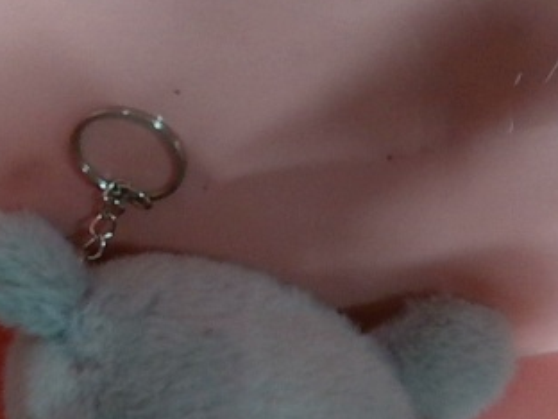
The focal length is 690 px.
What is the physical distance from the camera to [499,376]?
6.60 inches

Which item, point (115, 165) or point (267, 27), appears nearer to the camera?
point (267, 27)

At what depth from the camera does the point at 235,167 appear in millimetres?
148

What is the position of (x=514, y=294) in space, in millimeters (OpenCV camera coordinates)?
(57, 21, 165)

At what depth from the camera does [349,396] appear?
0.143 metres

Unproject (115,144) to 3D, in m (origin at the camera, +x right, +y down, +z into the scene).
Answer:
(-0.034, -0.014, 0.148)

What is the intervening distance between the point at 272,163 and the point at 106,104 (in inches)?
1.40

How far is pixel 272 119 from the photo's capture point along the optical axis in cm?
13.7

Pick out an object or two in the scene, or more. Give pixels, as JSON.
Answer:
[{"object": "metal key ring", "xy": [127, 154]}]

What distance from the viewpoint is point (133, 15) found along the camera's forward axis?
126 millimetres

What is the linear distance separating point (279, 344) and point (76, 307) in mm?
43

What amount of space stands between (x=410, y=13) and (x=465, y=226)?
2.10 inches

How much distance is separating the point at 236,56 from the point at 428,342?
0.270 feet

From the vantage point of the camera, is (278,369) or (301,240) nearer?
(278,369)

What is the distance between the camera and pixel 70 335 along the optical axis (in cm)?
14.4

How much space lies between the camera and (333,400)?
14.1 cm

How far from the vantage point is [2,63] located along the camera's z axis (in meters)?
0.137

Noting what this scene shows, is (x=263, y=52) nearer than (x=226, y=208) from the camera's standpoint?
Yes
